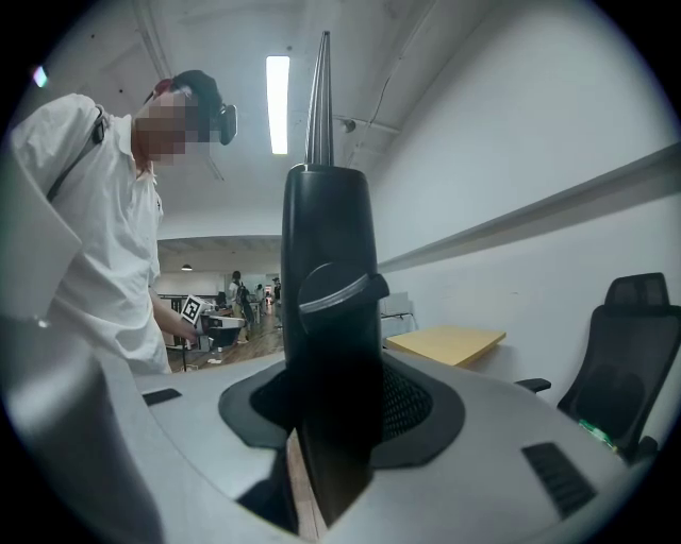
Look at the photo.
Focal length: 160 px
The spot at pixel (264, 333) appears at a camera distance of 3.71 m.
The real-world distance between the spot at pixel (214, 184) and the spot at pixel (260, 223) is approximately 1.36 m.
From the spot at pixel (465, 202) to the spot at pixel (264, 333) it is 4.54 m.
The direct distance between the spot at pixel (225, 182) and the spot at pixel (281, 152) works out to 1.73 m.
